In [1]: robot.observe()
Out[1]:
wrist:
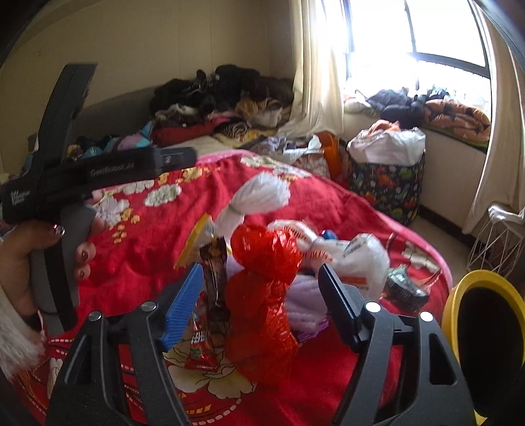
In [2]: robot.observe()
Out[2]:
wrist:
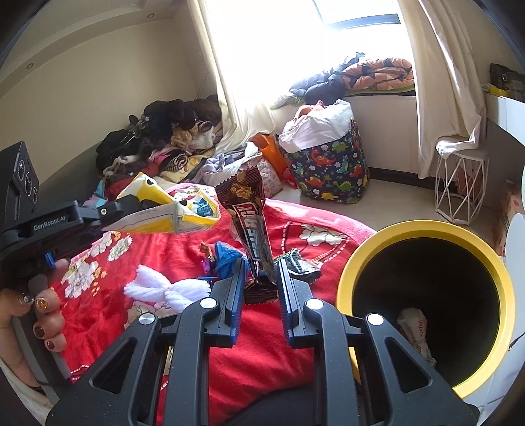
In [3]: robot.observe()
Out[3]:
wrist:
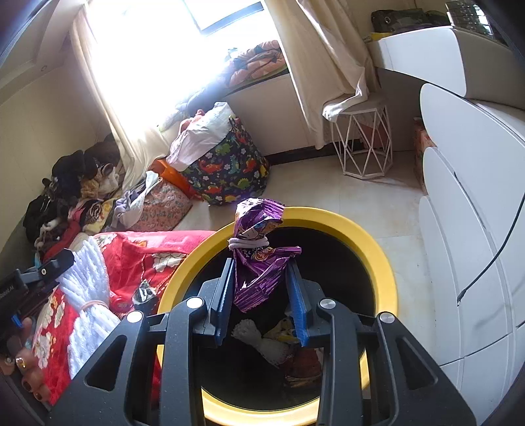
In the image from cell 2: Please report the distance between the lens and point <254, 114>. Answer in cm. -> 162.9 centimetres.
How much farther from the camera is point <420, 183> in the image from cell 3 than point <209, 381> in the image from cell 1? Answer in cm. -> 62.3 centimetres.
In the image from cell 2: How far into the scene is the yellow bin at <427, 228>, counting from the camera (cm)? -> 22.8 centimetres.
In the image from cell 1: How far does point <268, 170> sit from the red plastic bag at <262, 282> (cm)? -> 44.6 centimetres.
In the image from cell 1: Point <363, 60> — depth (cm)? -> 153.0 centimetres.
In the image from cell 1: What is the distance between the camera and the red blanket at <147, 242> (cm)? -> 28.7 centimetres.
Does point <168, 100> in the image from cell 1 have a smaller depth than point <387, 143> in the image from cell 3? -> No.
